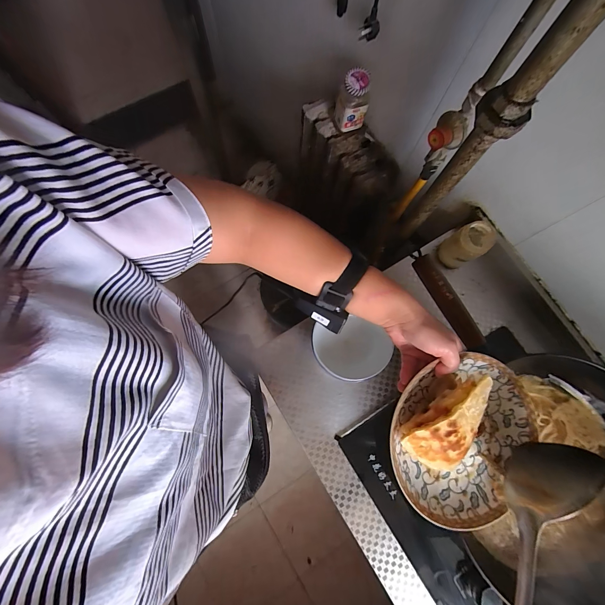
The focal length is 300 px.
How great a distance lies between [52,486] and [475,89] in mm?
600

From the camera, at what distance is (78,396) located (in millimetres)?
175

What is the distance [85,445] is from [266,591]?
4.694ft

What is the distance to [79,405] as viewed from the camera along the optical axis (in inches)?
6.87

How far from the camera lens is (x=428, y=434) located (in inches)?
12.67

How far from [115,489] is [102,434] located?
0.164 ft

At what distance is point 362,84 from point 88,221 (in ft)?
2.08

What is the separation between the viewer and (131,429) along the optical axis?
0.20 metres

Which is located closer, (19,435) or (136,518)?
(19,435)

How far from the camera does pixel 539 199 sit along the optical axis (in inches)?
19.41

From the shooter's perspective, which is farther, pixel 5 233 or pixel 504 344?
pixel 504 344

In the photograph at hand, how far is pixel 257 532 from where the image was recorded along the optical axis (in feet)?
3.98

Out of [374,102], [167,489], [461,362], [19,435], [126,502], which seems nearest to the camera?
[19,435]

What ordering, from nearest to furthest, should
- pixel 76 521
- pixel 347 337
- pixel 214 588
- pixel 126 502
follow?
pixel 76 521, pixel 126 502, pixel 347 337, pixel 214 588

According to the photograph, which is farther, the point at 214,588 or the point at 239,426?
the point at 214,588

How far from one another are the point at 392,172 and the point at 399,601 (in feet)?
2.77

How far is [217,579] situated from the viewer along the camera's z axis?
45.59 inches

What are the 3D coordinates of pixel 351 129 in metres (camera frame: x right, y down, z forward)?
(0.118, -0.418, 0.719)

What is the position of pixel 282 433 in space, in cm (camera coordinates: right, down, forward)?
(-8.7, 55.5, 126.4)

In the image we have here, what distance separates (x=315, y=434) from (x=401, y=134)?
2.215 ft

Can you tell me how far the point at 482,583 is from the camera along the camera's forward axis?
0.47 m

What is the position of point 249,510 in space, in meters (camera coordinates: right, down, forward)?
(-0.216, 0.850, 1.219)

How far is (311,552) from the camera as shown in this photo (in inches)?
47.05
